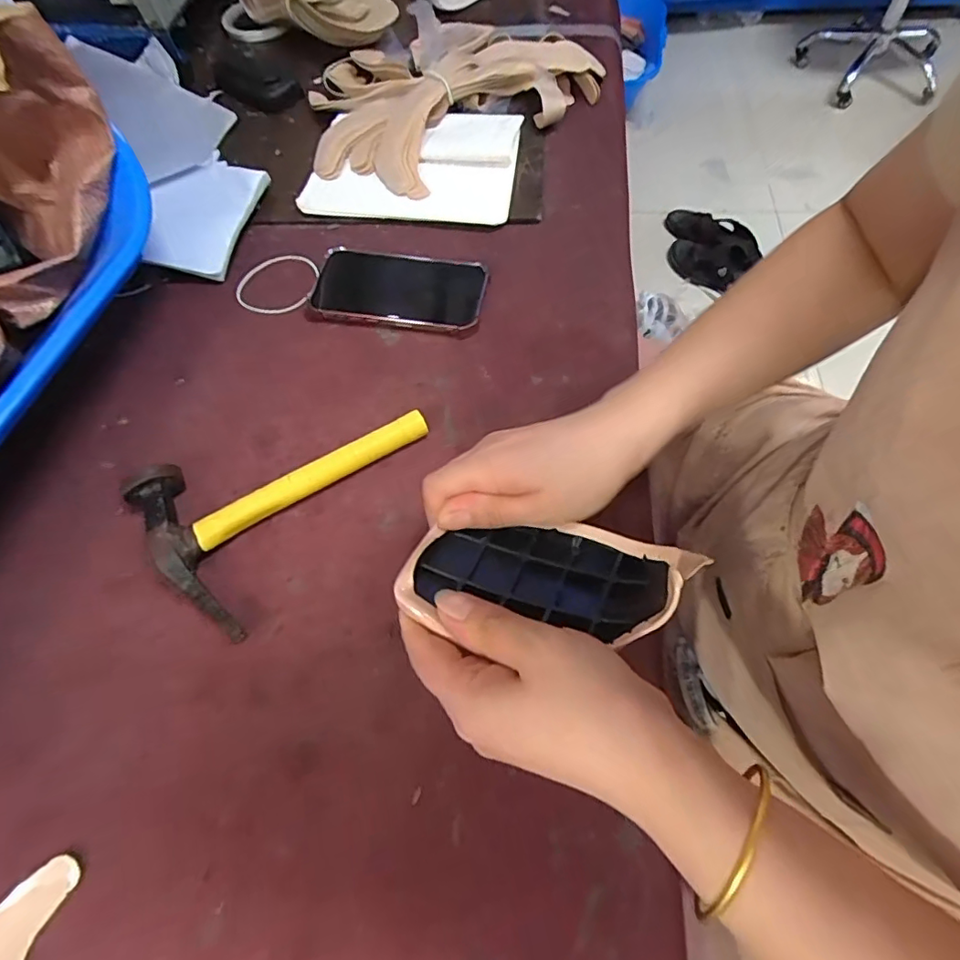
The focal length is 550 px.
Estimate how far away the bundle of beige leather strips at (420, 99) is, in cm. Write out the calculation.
Opposite edges: (322, 179), (573, 41)
Actual size ~ 31.4 cm
Size in pixels = sqrt((573 - 322)**2 + (179 - 41)**2) = 286 px
Distance = focal length * actual size / size in pixels = 550 * 31.4 / 286 = 60.4 cm
